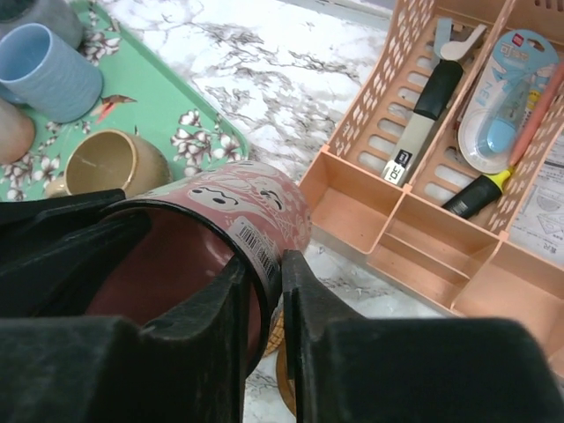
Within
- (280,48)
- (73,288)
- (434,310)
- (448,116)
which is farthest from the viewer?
(280,48)

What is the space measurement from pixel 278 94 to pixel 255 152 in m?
0.084

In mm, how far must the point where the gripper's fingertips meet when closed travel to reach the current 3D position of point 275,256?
12

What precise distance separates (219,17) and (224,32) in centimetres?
3.0

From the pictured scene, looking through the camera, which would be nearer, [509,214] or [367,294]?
[509,214]

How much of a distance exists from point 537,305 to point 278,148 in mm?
304

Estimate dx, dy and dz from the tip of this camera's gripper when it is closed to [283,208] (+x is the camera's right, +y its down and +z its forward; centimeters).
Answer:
(0.7, -2.0, 1.6)

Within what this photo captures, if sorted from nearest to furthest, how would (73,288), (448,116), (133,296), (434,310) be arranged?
(73,288), (133,296), (448,116), (434,310)

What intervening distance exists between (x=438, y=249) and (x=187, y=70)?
1.312 ft

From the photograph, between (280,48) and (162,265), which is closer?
(162,265)

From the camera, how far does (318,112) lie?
0.425 m

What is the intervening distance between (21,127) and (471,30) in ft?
1.945

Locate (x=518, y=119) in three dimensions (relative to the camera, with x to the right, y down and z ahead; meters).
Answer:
(0.236, -0.094, 0.344)

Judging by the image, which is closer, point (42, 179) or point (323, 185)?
point (323, 185)

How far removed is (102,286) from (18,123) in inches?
18.72

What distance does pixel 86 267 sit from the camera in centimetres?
11.1

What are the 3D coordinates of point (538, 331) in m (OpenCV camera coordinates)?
(0.218, 0.101, 0.293)

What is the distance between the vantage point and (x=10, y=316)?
0.080 meters

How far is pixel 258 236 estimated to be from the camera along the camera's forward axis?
0.438 ft

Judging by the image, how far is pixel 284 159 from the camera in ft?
1.366

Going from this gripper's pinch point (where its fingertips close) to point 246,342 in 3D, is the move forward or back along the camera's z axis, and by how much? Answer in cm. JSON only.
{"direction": "back", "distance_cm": 4.0}

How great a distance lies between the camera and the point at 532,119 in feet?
1.148

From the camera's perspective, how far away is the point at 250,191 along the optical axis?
0.509ft

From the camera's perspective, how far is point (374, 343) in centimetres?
3.3

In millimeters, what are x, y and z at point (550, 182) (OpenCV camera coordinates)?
(259, -29, 332)

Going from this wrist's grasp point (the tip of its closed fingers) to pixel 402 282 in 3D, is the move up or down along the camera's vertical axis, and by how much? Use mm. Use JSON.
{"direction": "down", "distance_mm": 49}

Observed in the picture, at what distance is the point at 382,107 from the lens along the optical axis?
1.327ft
